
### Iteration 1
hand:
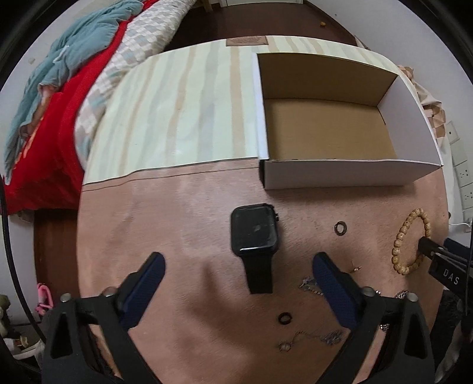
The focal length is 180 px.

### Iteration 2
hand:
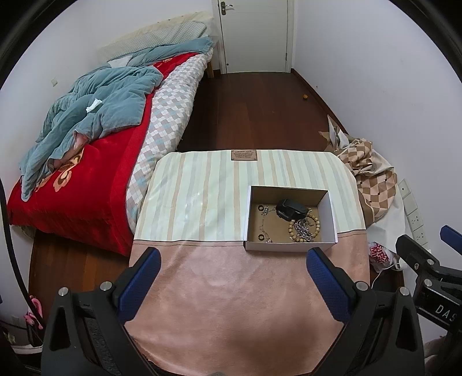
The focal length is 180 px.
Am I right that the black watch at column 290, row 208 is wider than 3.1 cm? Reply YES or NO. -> YES
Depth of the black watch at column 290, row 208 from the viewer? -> The black watch at column 290, row 208 sits about 35.9 cm away.
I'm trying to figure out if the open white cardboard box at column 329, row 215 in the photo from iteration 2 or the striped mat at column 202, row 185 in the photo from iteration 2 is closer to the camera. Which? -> It looks like the open white cardboard box is nearer.
